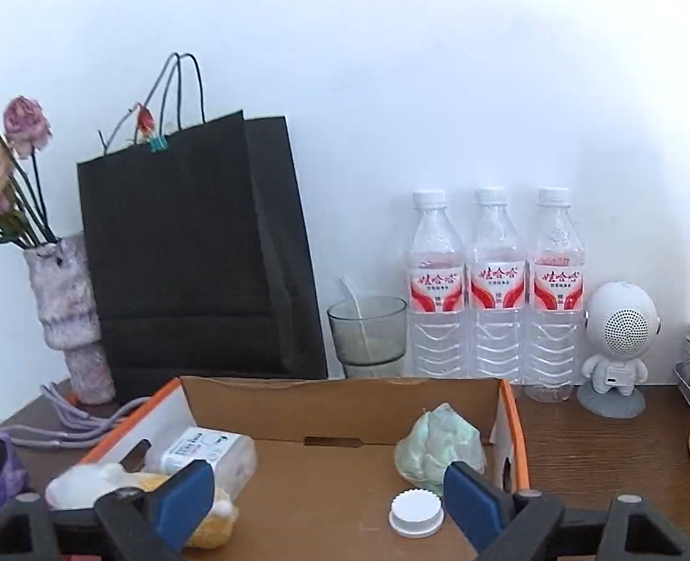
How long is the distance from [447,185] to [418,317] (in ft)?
0.466

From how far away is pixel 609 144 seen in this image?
412mm

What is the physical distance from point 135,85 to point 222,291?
33.1cm

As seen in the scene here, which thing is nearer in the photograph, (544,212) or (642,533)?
(642,533)

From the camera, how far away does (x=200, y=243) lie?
44.3 cm

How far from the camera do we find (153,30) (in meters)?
0.507

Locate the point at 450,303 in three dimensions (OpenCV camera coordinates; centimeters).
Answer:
(10.4, 2.1, 44.9)

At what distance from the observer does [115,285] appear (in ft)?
1.610

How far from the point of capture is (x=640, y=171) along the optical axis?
0.409m

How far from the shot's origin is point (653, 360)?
446 millimetres

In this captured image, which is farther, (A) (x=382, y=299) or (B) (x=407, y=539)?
(A) (x=382, y=299)

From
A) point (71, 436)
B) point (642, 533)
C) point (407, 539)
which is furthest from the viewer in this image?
point (71, 436)

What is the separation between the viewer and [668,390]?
1.407 feet

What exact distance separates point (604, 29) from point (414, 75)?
0.220 m

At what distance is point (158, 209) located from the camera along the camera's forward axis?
453 mm

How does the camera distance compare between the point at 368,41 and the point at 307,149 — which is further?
the point at 307,149

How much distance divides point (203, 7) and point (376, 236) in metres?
0.365

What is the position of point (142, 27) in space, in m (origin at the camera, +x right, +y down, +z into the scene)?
(-0.263, -0.354, 0.510)

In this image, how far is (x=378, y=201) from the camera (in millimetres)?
496

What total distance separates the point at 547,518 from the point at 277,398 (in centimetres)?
37.0

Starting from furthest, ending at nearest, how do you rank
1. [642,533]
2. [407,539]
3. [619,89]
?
[619,89], [407,539], [642,533]

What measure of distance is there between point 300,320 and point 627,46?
477mm

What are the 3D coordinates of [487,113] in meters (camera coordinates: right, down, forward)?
(0.146, -0.177, 0.441)
